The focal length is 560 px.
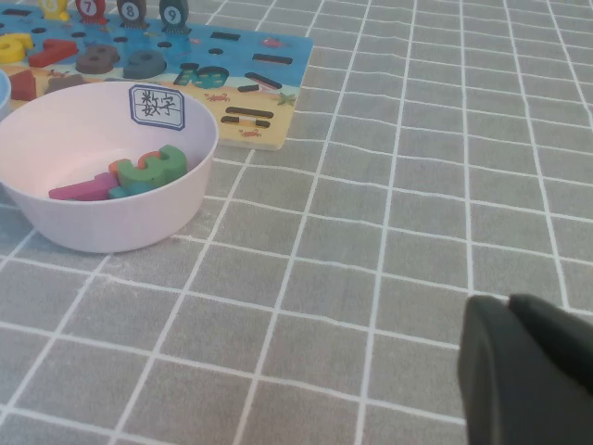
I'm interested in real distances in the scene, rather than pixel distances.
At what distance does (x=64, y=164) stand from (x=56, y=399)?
16.1cm

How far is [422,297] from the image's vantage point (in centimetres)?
28.9

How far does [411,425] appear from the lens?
23.6 centimetres

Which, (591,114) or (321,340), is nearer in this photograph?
(321,340)

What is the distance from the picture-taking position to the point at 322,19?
55.0 cm

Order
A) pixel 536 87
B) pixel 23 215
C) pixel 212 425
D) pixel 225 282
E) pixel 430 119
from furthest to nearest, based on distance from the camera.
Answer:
1. pixel 536 87
2. pixel 430 119
3. pixel 23 215
4. pixel 225 282
5. pixel 212 425

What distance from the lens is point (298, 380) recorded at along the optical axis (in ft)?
0.817

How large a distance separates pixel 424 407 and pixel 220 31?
39.2 cm

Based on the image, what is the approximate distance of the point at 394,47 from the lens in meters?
0.511

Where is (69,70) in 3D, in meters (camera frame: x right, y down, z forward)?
(-0.171, -0.123, 0.440)

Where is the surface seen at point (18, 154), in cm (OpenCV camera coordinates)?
(-15.2, -4.2, 31.7)

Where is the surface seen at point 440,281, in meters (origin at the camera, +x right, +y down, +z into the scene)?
(0.080, 0.028, 0.297)

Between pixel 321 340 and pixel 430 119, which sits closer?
pixel 321 340

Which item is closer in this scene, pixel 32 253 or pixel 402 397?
pixel 402 397

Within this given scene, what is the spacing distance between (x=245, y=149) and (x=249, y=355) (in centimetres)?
16.8

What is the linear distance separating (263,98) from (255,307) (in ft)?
0.666

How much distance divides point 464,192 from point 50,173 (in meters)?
0.255

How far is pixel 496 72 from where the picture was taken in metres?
0.480

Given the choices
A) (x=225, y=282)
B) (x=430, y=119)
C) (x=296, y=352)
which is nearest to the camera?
(x=296, y=352)

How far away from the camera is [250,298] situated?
11.17 inches

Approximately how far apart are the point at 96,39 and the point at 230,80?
133mm

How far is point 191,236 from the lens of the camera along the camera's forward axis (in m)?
0.315

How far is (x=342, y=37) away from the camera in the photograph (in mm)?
522
